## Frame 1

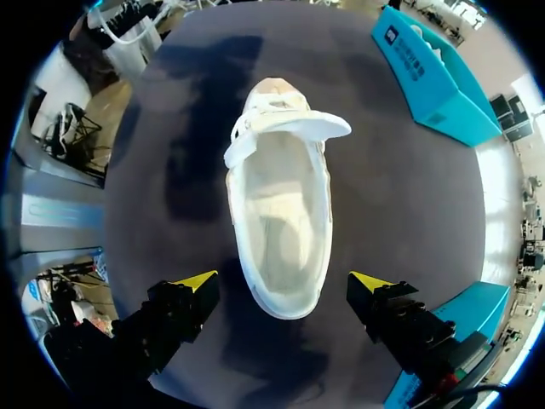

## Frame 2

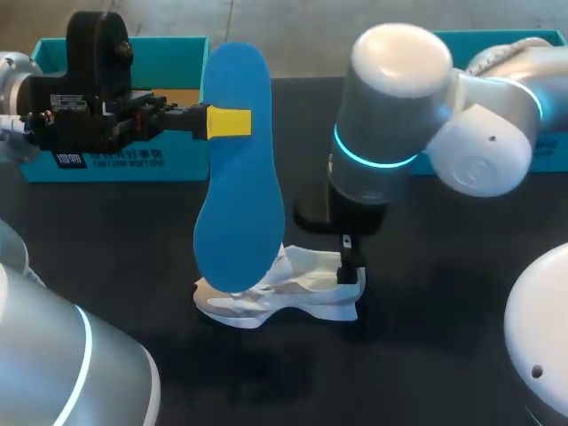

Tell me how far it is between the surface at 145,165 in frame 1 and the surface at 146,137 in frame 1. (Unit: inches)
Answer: Around 2.3 inches
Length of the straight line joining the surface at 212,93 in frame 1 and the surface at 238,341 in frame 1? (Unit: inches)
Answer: Around 16.4 inches
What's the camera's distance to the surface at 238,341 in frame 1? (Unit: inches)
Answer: Around 8.6 inches
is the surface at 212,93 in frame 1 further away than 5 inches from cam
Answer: Yes
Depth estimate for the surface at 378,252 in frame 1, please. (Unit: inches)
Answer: Around 9.6 inches
